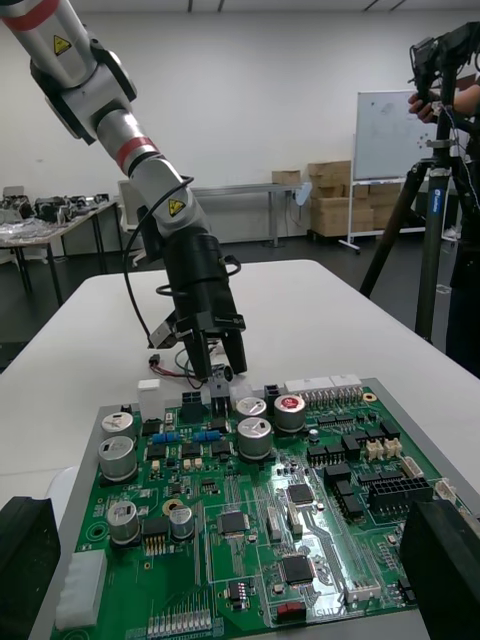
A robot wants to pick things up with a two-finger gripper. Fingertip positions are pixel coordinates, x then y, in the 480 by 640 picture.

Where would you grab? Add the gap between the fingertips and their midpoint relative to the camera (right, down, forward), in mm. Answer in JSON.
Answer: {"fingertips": [[137, 587], [153, 482]], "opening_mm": 51, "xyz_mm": [-38, 88, 166]}

